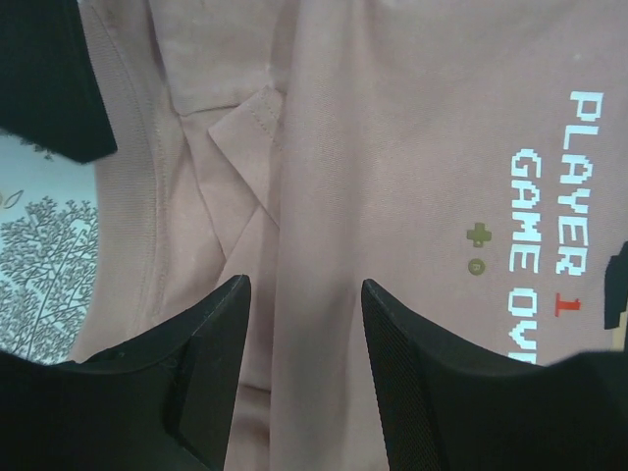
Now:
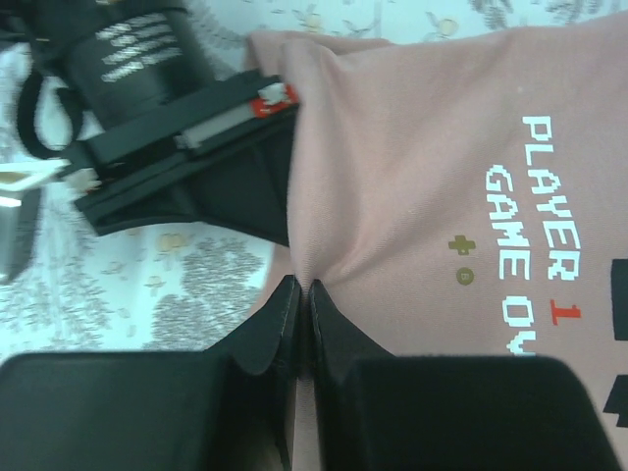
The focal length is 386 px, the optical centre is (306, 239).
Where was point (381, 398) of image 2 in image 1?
on the gripper
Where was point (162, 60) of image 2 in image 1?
moved
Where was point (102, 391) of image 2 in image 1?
on the gripper
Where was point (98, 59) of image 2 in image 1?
moved
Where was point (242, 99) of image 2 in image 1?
moved
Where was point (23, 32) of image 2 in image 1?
moved
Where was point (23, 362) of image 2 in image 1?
on the gripper
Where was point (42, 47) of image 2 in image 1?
moved
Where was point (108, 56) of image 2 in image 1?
moved
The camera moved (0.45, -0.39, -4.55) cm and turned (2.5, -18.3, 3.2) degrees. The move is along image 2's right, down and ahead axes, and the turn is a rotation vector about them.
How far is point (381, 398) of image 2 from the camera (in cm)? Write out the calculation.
Match in image 1: it moves with the camera, so can't triangulate
Depth ≈ 3.5 cm
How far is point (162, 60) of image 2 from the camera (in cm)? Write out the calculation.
Match in image 1: it moved, so can't triangulate
Depth ≈ 14.9 cm
